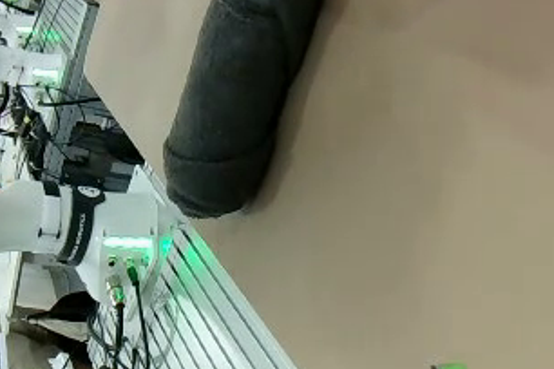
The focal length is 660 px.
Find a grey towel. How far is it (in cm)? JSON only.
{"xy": [241, 78], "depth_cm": 46.8}
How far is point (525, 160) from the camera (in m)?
0.304
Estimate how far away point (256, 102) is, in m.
0.479
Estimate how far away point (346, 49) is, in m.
0.450
